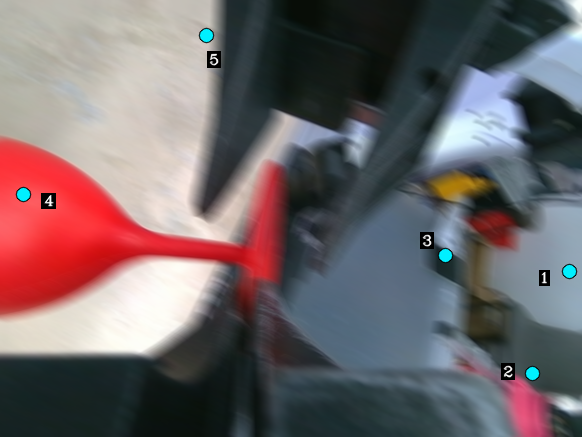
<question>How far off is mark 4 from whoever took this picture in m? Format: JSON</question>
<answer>{"value_m": 0.13}</answer>
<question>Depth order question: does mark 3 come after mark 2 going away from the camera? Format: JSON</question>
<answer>{"value": false}</answer>
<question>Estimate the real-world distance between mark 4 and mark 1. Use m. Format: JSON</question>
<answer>{"value_m": 2.97}</answer>
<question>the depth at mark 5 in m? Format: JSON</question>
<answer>{"value_m": 0.62}</answer>
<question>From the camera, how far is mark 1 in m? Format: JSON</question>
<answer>{"value_m": 2.46}</answer>
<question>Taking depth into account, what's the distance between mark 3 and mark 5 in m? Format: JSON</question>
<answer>{"value_m": 0.69}</answer>
